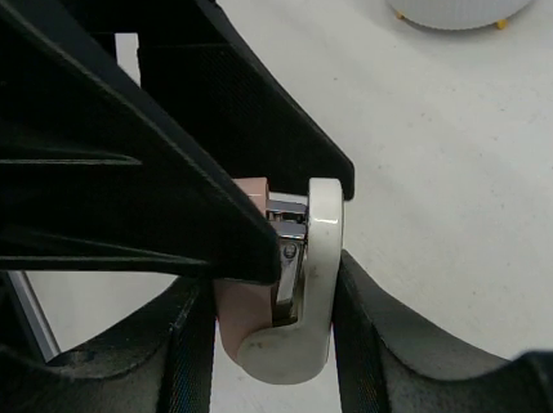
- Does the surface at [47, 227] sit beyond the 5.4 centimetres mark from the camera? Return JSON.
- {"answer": true}
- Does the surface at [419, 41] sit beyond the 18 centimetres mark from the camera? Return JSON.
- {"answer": true}
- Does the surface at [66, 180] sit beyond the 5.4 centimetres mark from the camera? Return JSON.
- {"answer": true}
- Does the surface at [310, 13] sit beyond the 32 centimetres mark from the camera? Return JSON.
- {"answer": true}
